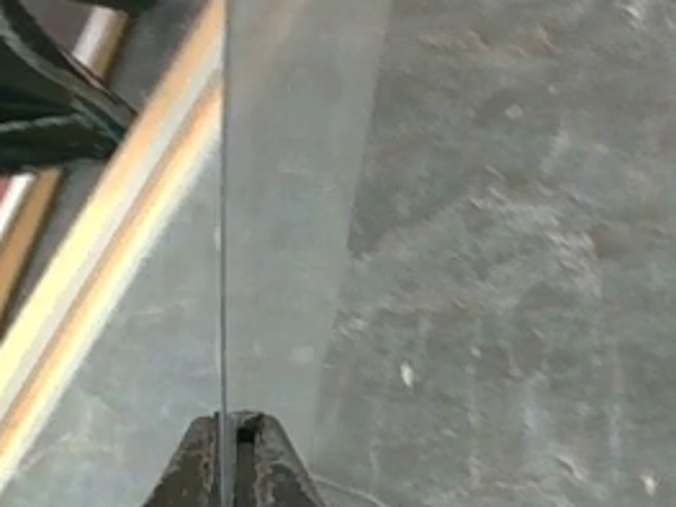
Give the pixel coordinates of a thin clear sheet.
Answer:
(320, 1)

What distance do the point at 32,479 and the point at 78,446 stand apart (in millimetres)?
25

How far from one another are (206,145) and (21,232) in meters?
0.107

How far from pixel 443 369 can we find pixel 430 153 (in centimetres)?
6.7

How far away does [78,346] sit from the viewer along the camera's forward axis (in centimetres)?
38.1

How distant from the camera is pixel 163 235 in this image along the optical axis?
38.2cm

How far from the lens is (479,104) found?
309 mm

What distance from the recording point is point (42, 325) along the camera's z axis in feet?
1.233

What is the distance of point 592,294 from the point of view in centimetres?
26.0

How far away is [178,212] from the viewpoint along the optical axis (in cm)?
38.3

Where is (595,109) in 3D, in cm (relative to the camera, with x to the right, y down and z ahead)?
(6.3, -3.5, 28.3)

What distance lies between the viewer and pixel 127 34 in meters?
0.458

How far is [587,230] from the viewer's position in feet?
0.883

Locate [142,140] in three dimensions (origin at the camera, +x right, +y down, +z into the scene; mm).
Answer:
(-71, -40, 398)
